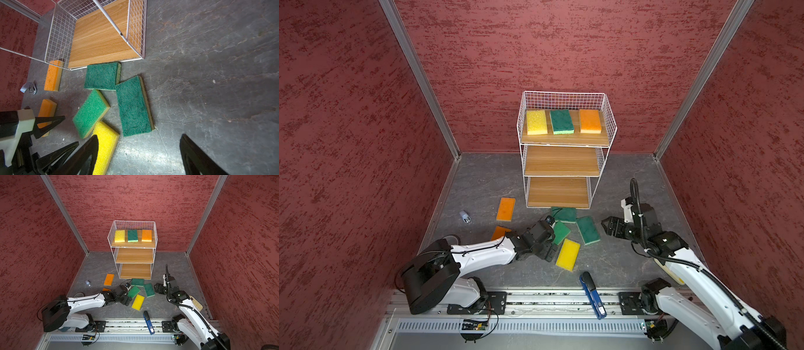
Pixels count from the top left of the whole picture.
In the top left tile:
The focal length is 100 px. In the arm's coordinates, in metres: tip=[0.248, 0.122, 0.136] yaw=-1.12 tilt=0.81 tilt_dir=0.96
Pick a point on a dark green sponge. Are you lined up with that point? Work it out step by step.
Dark green sponge: at (134, 106)
Going straight down, the gripper lands at: (165, 123)
Offset right in the picture ~ -0.061 m
Offset up in the picture ~ 0.034 m
Picture right, in the arm's axes = (cos(yaw), sin(yaw)) = (cos(-1.12), sin(-1.12)) = (0.436, -0.900)
Picture up, in the arm's axes = (-sin(yaw), cos(yaw)) = (0.900, 0.436)
Move = offset right * picture right + offset up * picture up = -0.061 * (0.436, -0.900) + 0.034 * (0.900, 0.436) = (0.004, 0.070) m
Target = tip + move = (0.248, 0.122) + (0.004, 0.070) = (0.252, 0.192) m
Distance to move = sqrt(0.004**2 + 0.070**2) = 0.070 m
Lined up (within 0.02 m)? 0.070 >= 0.02, so no
